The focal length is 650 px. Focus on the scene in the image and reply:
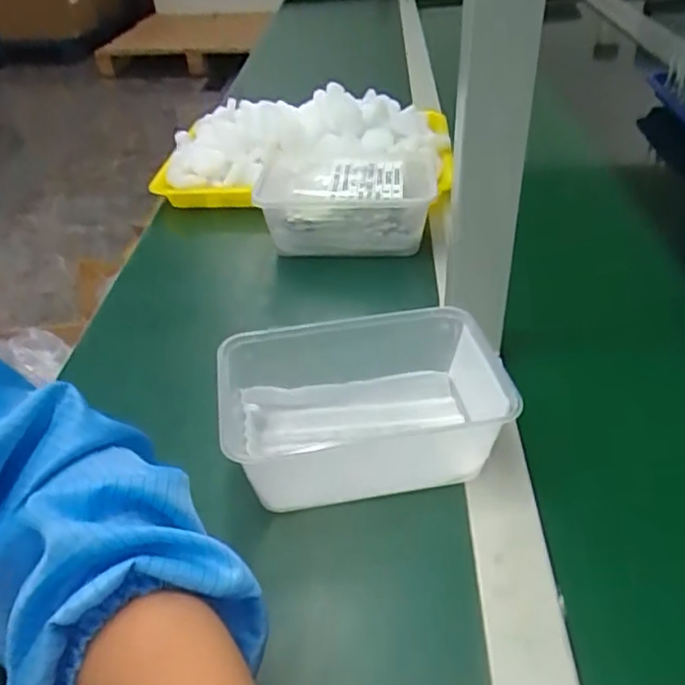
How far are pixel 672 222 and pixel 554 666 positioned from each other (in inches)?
39.84

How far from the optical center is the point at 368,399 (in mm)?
450

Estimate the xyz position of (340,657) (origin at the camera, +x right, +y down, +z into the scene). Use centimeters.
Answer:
(-0.1, 17.4, 35.9)

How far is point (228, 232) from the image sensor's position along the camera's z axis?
68.0 centimetres

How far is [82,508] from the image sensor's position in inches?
10.57

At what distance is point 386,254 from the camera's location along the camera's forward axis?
2.016ft

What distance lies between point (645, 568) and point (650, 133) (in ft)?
2.164

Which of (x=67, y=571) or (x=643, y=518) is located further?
(x=643, y=518)

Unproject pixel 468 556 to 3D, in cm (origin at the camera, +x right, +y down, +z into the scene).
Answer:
(7.1, 12.0, 36.3)

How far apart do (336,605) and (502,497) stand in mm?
115

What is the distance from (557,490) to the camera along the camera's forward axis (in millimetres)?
541

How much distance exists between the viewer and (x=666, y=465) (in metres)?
0.521

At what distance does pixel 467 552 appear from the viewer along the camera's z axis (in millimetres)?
364

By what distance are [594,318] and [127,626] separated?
3.793 ft

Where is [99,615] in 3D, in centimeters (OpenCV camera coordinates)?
(-9.2, 10.3, 24.4)

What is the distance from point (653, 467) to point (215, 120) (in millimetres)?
585

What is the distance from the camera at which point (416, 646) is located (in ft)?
1.163

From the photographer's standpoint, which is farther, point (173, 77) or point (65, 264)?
point (173, 77)

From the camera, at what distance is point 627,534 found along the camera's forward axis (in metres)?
0.557

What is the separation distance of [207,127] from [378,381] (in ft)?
1.489

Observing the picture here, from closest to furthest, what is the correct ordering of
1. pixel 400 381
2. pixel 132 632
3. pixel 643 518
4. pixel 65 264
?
pixel 132 632, pixel 400 381, pixel 643 518, pixel 65 264

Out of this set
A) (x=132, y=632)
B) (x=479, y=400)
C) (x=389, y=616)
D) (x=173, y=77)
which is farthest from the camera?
(x=173, y=77)

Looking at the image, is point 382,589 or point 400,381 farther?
point 400,381
